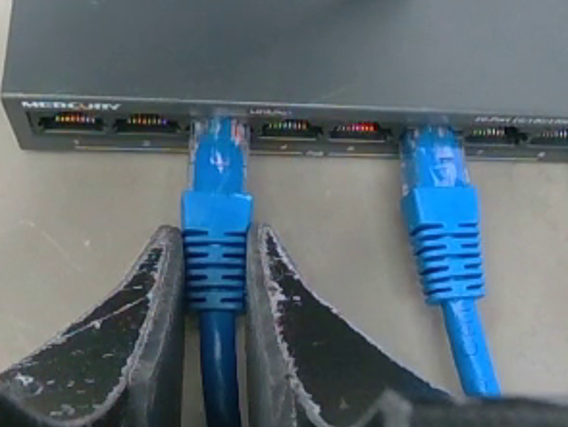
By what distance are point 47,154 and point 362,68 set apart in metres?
0.069

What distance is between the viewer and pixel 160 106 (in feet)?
0.469

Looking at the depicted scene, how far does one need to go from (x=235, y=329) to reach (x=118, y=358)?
63 millimetres

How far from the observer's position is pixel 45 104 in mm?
139

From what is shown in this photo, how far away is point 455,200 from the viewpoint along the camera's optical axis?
0.500 feet

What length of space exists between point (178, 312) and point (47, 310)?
5.0cm

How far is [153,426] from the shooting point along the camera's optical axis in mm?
69

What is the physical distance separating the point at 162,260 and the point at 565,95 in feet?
0.295

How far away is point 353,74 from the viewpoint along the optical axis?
0.487 feet

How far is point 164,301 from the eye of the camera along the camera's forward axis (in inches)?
4.11

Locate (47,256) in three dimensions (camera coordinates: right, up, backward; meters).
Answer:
(-0.048, -0.009, -0.153)

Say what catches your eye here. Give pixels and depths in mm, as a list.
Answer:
- switch port [289, 129]: 157 mm
- blue plug [216, 189]: 146 mm

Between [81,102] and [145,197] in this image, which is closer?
[81,102]

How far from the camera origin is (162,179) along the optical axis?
0.531ft

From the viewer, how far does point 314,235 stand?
16.2cm

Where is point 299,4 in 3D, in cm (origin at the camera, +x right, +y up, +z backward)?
(0.3, 4.3, -15.2)
